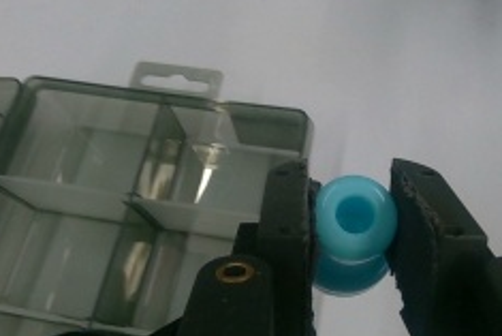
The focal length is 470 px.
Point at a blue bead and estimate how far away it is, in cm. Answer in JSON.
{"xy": [355, 206], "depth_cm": 9.9}
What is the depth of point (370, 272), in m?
0.10
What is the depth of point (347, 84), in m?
0.25
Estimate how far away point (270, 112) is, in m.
0.20
